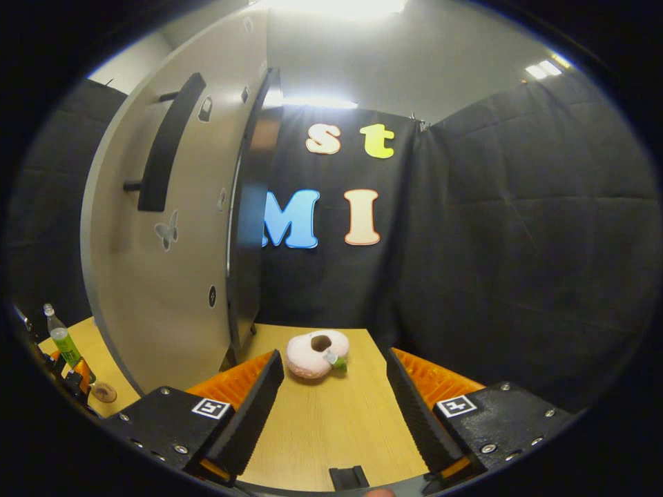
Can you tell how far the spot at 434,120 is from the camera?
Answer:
The depth is 109 centimeters.
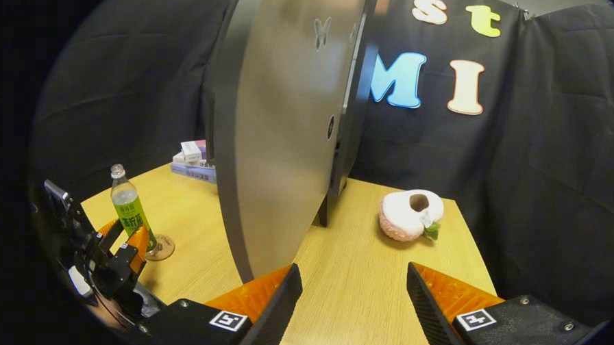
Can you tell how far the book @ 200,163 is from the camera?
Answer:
The depth is 61 centimeters.
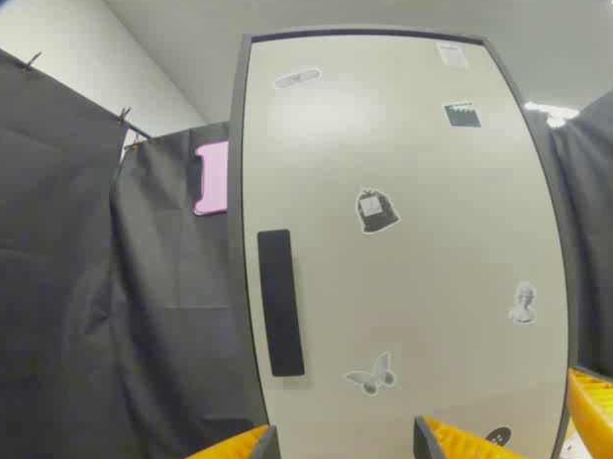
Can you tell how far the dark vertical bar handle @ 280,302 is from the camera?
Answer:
The depth is 32 centimeters.
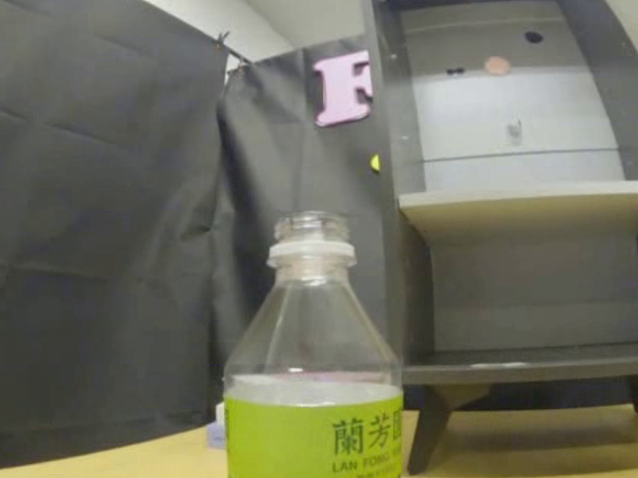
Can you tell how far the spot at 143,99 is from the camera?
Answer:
The depth is 124 centimeters.
